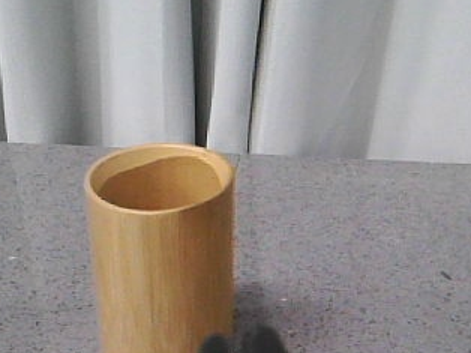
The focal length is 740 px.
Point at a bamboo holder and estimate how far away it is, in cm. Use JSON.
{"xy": [158, 199], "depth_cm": 44.2}
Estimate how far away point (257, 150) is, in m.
0.721
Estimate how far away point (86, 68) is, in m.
0.731
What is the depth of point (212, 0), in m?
0.676
